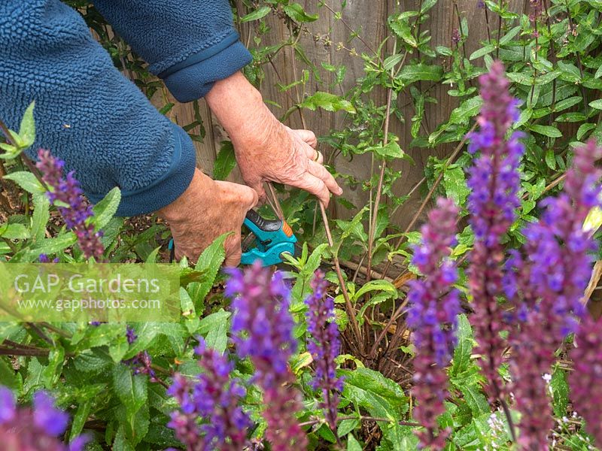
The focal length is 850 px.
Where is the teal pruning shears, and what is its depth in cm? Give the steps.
Location: (264, 241)
Edge pixels: (169, 249), (296, 238)
Apparent span = √((296 - 169)² + (249 - 238)²) = 127 px
Real span ≈ 16.9 cm
Distance = focal length × real span / apparent span = 850 × 16.9 / 127 = 113.1 cm
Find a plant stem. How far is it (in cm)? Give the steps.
Location: (430, 195)
Edge pixels: (382, 273), (475, 122)
Apparent span = √((475 - 382)² + (273 - 122)²) = 177 px
Real span ≈ 23.7 cm
Distance = focal length × real span / apparent span = 850 × 23.7 / 177 = 113.8 cm
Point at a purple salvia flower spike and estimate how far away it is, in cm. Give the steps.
Location: (493, 215)
Edge pixels: (491, 395), (497, 62)
Apparent span = √((497 - 491)² + (395 - 62)²) = 333 px
Real span ≈ 24.3 cm
Distance = focal length × real span / apparent span = 850 × 24.3 / 333 = 62.0 cm
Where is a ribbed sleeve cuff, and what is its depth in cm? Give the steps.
Location: (163, 183)
Edge pixels: (119, 216), (195, 149)
Apparent span = √((195 - 119)² + (216 - 149)²) = 101 px
Real span ≈ 11.7 cm
Distance = focal length × real span / apparent span = 850 × 11.7 / 101 = 98.5 cm
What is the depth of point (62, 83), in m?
0.912
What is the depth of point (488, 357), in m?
0.635
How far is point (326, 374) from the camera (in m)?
0.710
